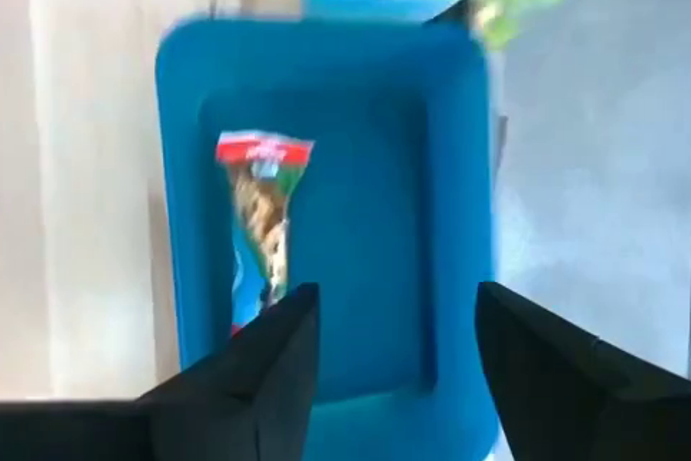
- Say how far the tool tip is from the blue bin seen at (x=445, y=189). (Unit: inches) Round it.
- Around 5 inches
